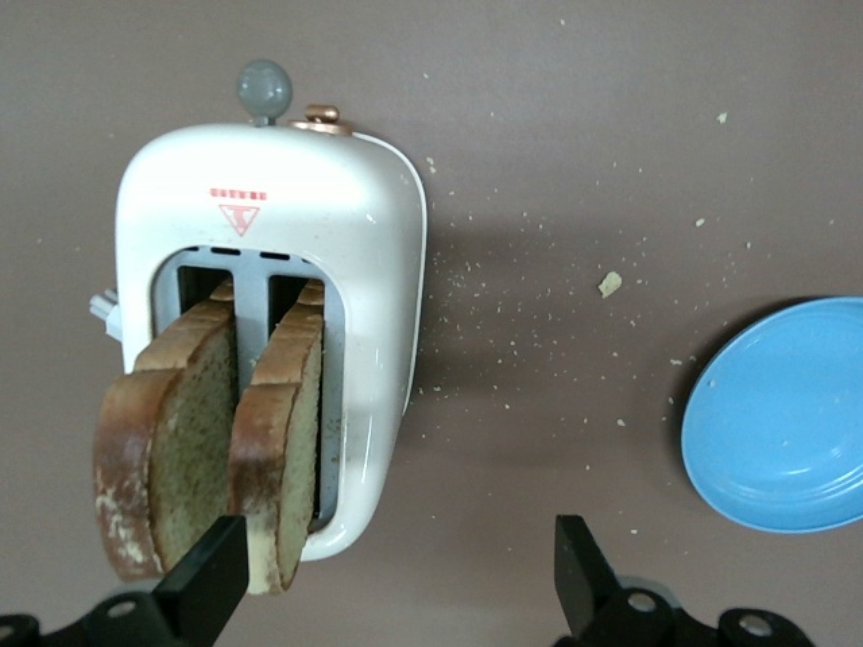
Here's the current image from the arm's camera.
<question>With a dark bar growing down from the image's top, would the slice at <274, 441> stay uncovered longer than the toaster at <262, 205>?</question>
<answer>yes</answer>
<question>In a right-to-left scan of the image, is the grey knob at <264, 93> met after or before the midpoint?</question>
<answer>after</answer>
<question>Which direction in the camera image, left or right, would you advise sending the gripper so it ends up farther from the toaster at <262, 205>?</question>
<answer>right</answer>
